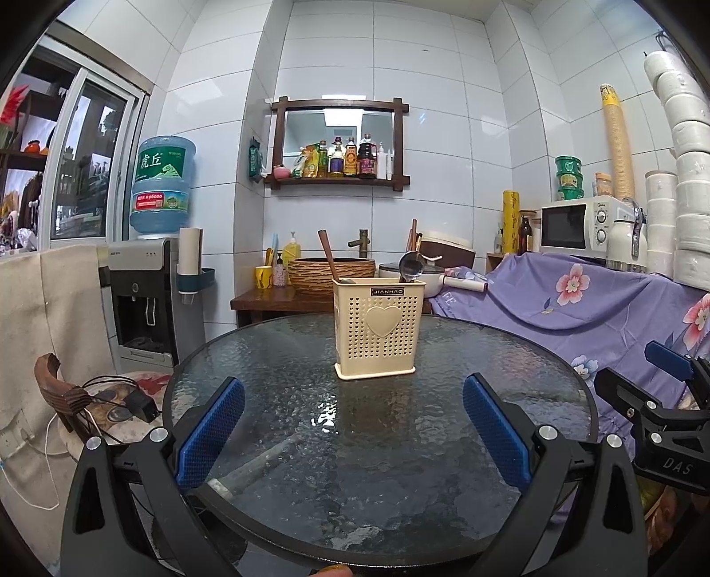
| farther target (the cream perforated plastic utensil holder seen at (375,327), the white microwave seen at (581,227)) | the white microwave |
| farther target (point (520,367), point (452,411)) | point (520,367) |
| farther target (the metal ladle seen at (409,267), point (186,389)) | the metal ladle seen at (409,267) |
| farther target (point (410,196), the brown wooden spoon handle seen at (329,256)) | point (410,196) |
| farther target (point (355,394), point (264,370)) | point (264,370) |
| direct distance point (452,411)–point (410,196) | 51 inches |
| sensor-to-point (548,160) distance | 40 inches |
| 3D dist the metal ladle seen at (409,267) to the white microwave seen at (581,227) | 36 inches |
